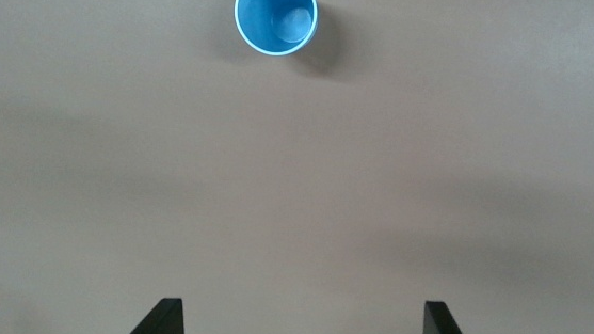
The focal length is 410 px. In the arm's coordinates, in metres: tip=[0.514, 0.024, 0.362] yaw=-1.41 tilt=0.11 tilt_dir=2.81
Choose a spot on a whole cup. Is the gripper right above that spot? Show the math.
Whole cup: pixel (275, 5)
Spot straight below the gripper: (338, 145)
Error right in the picture: about -0.070 m
Error up in the picture: about 0.165 m
Picture right, in the arm's axes = (cos(yaw), sin(yaw)) = (cos(-1.41), sin(-1.41)) = (0.160, -0.987)
Picture up, in the arm's axes = (-sin(yaw), cos(yaw)) = (0.987, 0.160)
Move = error right * picture right + error up * picture up = -0.070 * (0.160, -0.987) + 0.165 * (0.987, 0.160) = (0.152, 0.095) m
Target = tip + move = (0.514, 0.024) + (0.152, 0.095) = (0.666, 0.119) m
Distance to move = sqrt(0.152^2 + 0.095^2) = 0.179 m
Lined up (within 0.02 m)? 0.179 >= 0.02, so no
